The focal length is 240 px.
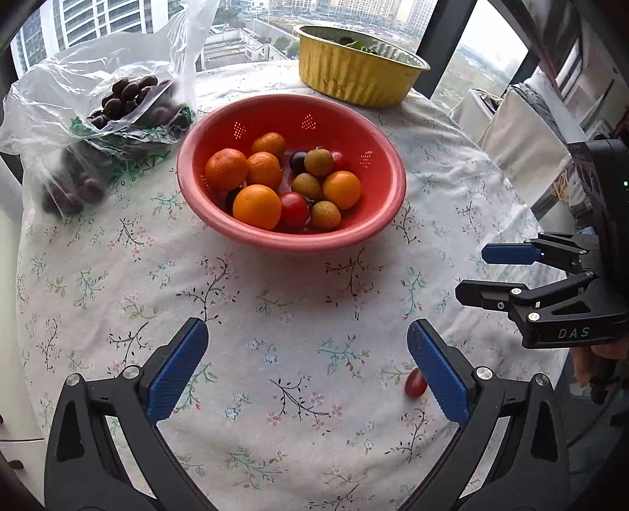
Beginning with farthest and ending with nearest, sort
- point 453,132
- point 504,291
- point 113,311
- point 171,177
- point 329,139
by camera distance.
1. point 453,132
2. point 329,139
3. point 171,177
4. point 113,311
5. point 504,291

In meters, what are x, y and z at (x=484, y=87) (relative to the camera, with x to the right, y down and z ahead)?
(1.304, -1.213, 1.102)

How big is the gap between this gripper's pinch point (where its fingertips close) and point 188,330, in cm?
6.3

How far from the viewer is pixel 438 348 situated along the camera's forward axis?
8.2 centimetres

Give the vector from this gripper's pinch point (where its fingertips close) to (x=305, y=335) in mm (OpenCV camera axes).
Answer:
(-1, 30, 50)

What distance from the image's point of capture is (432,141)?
1.093ft

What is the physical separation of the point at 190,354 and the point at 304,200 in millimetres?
154

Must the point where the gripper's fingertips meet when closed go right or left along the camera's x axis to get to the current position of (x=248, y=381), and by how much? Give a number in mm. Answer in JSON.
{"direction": "left", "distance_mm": 43}

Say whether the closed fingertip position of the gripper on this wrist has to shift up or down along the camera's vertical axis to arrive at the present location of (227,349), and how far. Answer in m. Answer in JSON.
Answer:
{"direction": "down", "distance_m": 0.039}

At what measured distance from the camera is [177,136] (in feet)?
0.779

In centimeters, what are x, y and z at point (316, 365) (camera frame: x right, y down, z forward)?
(0.7, 8.6, 17.1)

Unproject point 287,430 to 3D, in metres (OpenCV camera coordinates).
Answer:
(-0.014, 0.131, 0.143)

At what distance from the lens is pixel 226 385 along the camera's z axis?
0.498ft

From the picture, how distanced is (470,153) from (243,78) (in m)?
0.437

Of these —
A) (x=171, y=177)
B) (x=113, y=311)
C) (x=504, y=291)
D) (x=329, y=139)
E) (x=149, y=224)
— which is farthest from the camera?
(x=329, y=139)

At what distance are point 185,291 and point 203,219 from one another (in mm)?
69

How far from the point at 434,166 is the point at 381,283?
0.214m

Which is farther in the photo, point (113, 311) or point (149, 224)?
point (149, 224)

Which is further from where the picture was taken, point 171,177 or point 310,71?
point 310,71

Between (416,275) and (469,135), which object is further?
(469,135)

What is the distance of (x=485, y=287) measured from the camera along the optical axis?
129mm

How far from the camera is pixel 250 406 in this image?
148 mm

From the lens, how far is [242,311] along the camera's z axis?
0.592 feet

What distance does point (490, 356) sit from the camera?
0.607 feet

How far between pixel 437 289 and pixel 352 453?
16.7cm

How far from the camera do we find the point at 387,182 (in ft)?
0.649

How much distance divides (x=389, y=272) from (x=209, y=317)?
16.1 centimetres
